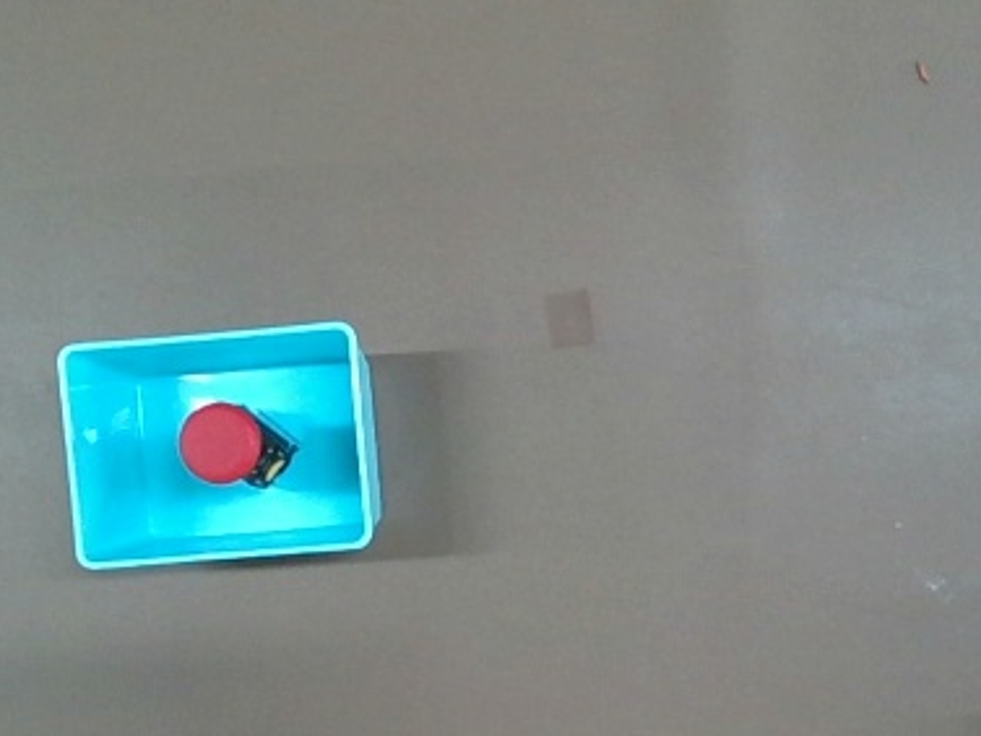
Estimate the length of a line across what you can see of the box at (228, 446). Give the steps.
Actual span ≈ 14.9 cm
Opposite edges: (67, 460), (375, 434)
Span in the image = √((375 − 67)² + (460 − 434)²) = 309 px
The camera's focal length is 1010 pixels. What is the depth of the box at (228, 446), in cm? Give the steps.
Depth = focal length × actual span / span in the image = 1010 × 14.9 / 309 = 48.7 cm
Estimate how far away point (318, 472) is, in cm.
54.9
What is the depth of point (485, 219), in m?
0.543
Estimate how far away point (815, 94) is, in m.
0.539
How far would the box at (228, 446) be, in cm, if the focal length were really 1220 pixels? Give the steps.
Depth = focal length × actual span / span in the image = 1220 × 14.9 / 309 = 58.8 cm
